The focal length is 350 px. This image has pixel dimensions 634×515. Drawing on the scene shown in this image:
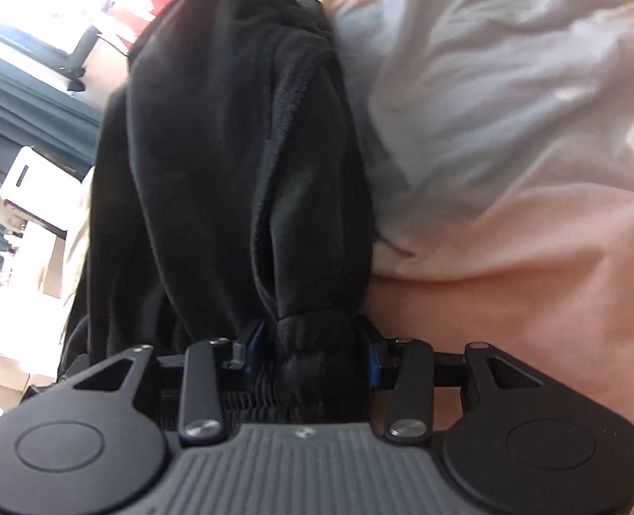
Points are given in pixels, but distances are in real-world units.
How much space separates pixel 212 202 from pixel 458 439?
0.132 metres

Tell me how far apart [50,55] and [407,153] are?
2.095 metres

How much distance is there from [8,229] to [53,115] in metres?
0.676

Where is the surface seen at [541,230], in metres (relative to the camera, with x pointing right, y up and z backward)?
(0.089, 0.010, -0.119)

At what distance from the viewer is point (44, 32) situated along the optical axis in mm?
1143

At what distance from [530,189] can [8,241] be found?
2082 millimetres

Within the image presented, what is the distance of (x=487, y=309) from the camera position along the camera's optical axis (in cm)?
12.9

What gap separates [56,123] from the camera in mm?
1388

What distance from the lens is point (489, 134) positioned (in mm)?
143

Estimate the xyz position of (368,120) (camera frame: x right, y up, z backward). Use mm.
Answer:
(31, 80, -196)

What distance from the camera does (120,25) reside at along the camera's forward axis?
859mm

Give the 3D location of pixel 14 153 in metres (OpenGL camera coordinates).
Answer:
(-1.774, 0.589, -1.429)

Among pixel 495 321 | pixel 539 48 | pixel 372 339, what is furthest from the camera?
pixel 539 48

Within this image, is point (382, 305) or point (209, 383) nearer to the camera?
point (209, 383)

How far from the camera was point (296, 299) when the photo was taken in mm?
113

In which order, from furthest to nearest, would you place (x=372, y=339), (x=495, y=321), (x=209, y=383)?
(x=495, y=321) → (x=372, y=339) → (x=209, y=383)

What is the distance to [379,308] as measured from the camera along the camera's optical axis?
0.165 metres

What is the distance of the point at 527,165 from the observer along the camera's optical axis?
0.130 m

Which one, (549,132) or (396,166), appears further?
(396,166)

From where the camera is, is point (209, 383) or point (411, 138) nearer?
point (209, 383)

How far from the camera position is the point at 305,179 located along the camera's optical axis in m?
0.123

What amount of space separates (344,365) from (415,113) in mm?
139

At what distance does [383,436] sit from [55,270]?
176.3 cm
